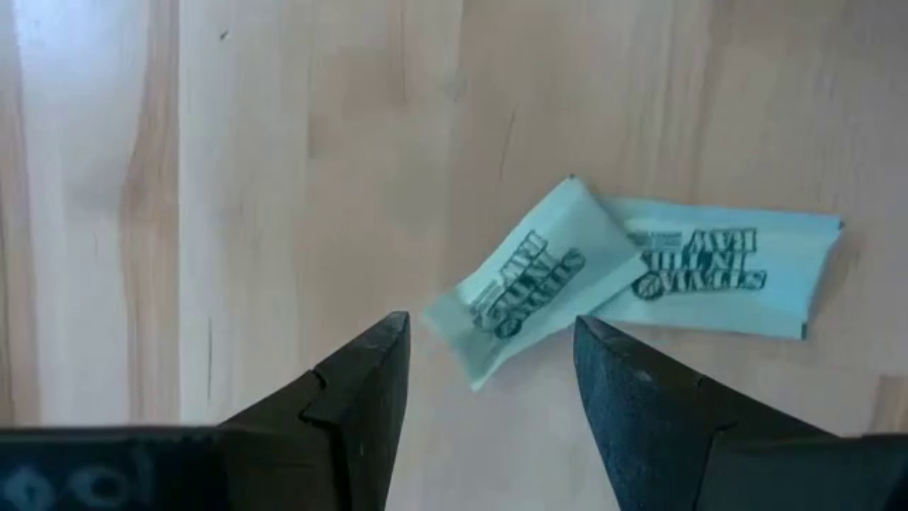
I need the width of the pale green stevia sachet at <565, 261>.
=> ~1.2 inches.
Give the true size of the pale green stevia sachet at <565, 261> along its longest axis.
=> ~2.3 inches.
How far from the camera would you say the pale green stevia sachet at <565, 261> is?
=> ~5.0 inches.
